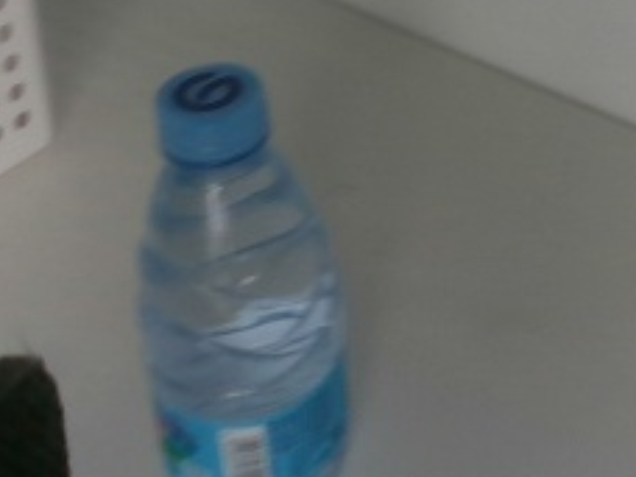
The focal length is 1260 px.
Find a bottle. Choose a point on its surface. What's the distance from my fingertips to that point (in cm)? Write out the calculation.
Where the fingertips would meet: at (447, 453), depth: about 11.9 cm
Bottle: at (241, 302), depth: about 37.0 cm
Ahead = object depth - fingertip depth = 37.0 - 11.9 = 25.1 cm
Right of the fingertips: about -4.5 cm
Down from the fingertips: about 2.4 cm
Straight-line distance = sqrt(ahead^2 + right^2 + down^2) = sqrt(25.1^2 + (-4.5)^2 + 2.4^2) = 25.6 cm
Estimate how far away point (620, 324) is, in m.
0.510
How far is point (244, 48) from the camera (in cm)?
70.4
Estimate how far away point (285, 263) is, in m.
0.376
